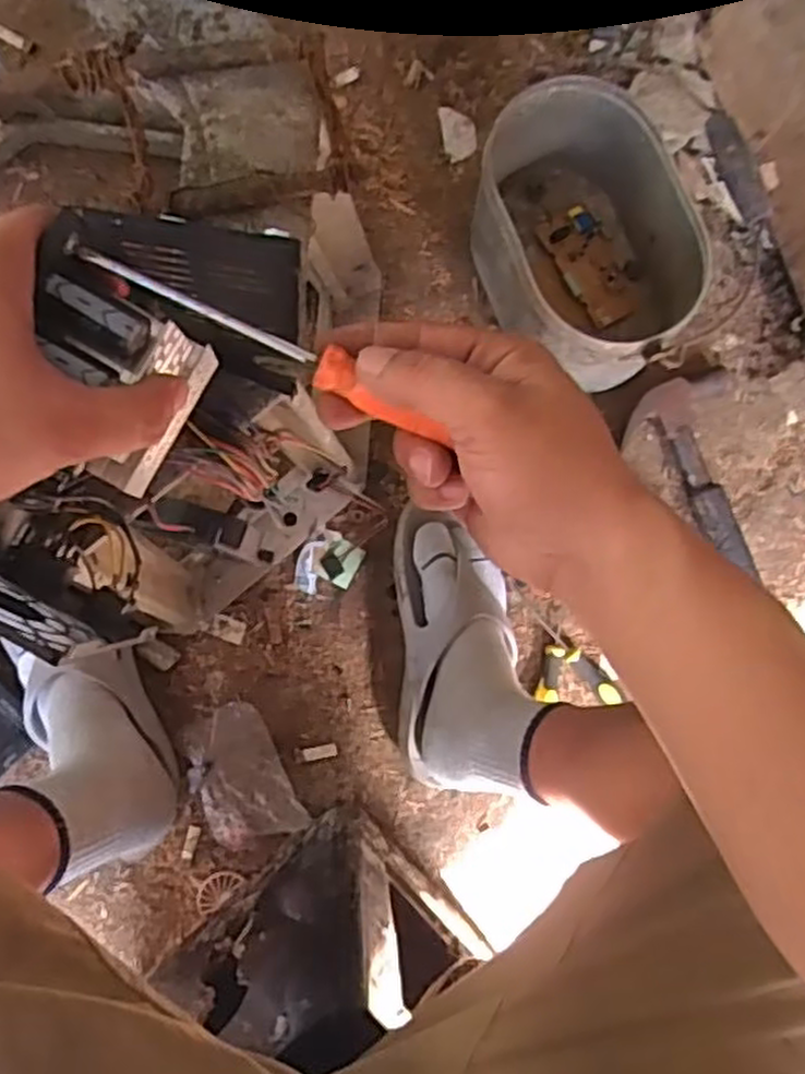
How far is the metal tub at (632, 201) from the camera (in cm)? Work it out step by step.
Opposite edges: (591, 76), (591, 393)
Physical span: about 29.0 cm
Span in pixels = 393 - 76 = 317 px
Focal length: about 810 px
Depth = focal length * physical span / span in pixels = 810 * 29.0 / 317 = 74.1 cm
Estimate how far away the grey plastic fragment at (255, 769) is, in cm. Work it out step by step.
Opposite edges: (224, 704), (288, 834)
Physical span: about 13.5 cm
Span in pixels = sqrt((288 - 224)^2 + (834 - 704)^2) = 145 px
Depth = focal length * physical span / span in pixels = 810 * 13.5 / 145 = 75.4 cm
